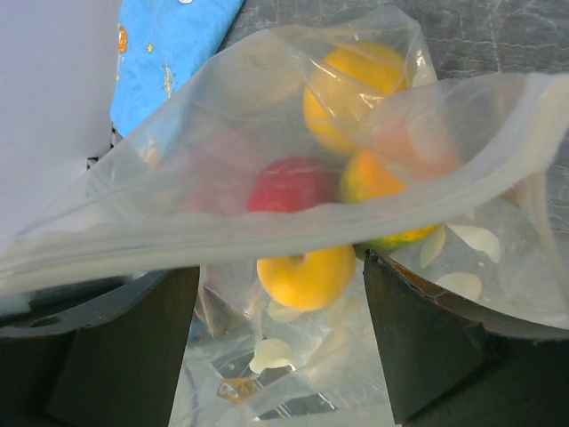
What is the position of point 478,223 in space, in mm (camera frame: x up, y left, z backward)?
(-6, -133, -236)

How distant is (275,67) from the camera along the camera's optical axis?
0.317 m

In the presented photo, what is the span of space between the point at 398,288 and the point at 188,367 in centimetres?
45.4

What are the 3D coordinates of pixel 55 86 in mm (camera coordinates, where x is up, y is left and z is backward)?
(195, 348, -522)

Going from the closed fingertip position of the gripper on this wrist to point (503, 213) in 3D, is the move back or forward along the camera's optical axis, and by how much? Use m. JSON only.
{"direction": "forward", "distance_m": 0.078}

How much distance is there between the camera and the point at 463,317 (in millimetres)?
77

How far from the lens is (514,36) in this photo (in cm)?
20.6

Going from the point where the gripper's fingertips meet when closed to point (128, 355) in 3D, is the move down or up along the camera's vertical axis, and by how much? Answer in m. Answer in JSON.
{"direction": "down", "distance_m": 0.017}

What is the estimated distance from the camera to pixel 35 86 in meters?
0.503

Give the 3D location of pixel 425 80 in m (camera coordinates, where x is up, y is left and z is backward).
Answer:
(0.092, -0.097, -0.237)

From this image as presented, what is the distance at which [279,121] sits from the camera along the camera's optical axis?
12.81 inches

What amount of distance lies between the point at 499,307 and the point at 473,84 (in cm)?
15.2

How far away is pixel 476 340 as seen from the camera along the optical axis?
2.51 inches

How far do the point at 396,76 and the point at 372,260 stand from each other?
0.157m

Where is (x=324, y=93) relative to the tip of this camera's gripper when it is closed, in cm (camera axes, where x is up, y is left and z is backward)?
(10.5, -3.1, -10.5)

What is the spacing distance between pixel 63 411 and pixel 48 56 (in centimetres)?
58.8

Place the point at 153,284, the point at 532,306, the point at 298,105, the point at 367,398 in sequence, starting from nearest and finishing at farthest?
the point at 153,284
the point at 532,306
the point at 298,105
the point at 367,398

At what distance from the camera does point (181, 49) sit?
1.202ft

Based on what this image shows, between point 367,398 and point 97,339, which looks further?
point 367,398

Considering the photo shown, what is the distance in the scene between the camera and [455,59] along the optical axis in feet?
0.746

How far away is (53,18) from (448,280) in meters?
0.585

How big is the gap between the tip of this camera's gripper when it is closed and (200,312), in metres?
0.351

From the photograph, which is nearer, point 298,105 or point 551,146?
point 551,146

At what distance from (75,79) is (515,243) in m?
0.615

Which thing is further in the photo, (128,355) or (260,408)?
(260,408)

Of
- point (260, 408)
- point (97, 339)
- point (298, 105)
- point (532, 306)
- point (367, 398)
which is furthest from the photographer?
point (260, 408)

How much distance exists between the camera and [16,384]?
0.053 metres
